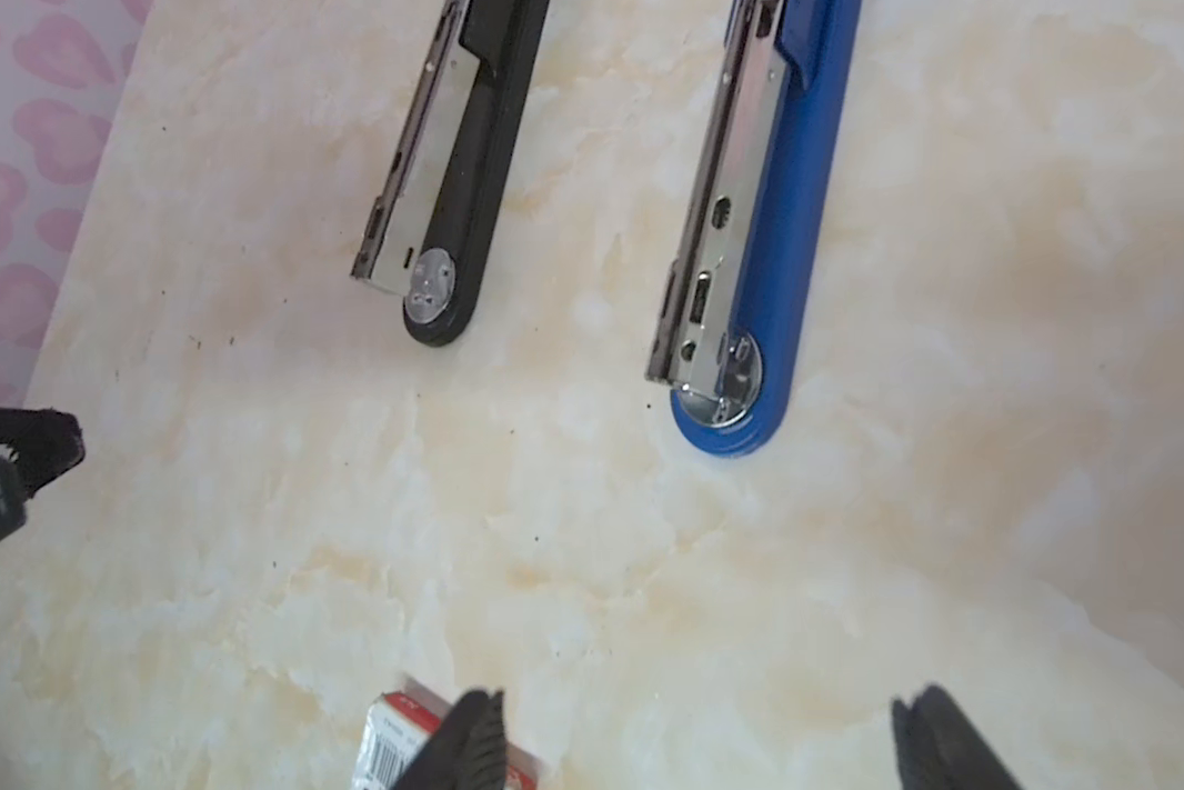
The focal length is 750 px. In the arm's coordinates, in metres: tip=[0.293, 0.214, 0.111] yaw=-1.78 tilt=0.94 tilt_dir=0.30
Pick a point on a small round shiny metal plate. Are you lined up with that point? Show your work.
Small round shiny metal plate: pixel (719, 411)
Going straight down, the gripper lands at: (930, 651)
Offset right in the picture ≈ -0.050 m
Offset up in the picture ≈ 0.058 m
Picture right, in the arm's axes = (cos(yaw), sin(yaw)) = (cos(-1.78), sin(-1.78)) = (-0.208, -0.978)
Picture up, in the arm's axes = (-sin(yaw), cos(yaw)) = (0.978, -0.208)
Move = offset right × picture right + offset up × picture up = -0.050 × (-0.208, -0.978) + 0.058 × (0.978, -0.208) = (0.067, 0.037) m
Goal = tip + move = (0.293, 0.214) + (0.067, 0.037) = (0.360, 0.251) m
Length of the move = √(0.067² + 0.037²) = 0.077 m
Lined up (within 0.02 m)? 0.077 ≥ 0.02, so no
